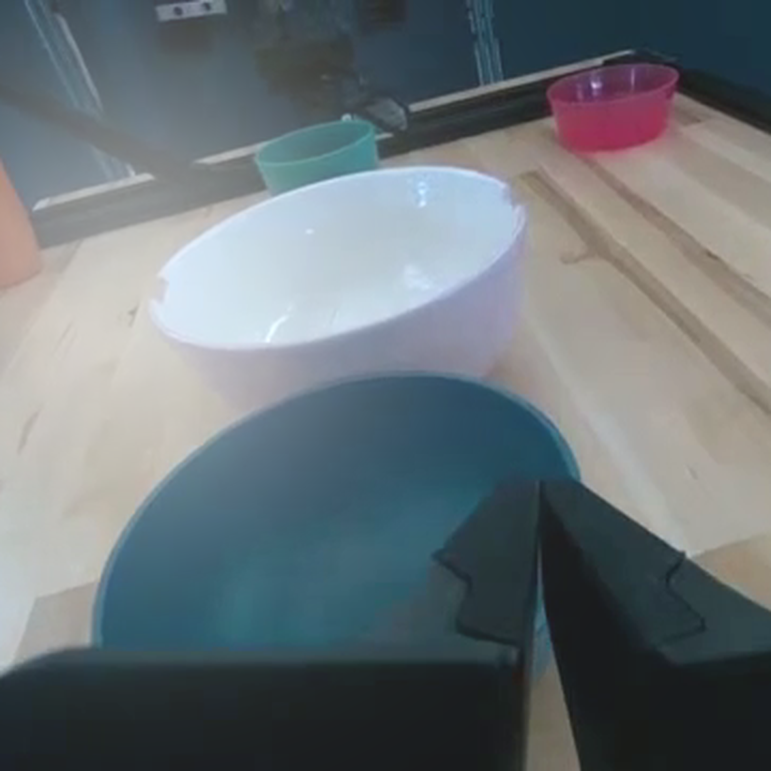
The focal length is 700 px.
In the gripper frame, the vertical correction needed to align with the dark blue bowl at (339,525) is 0.095 m down.
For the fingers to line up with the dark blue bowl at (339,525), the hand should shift 0.065 m left.
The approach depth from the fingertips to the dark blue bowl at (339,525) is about 0.144 m.
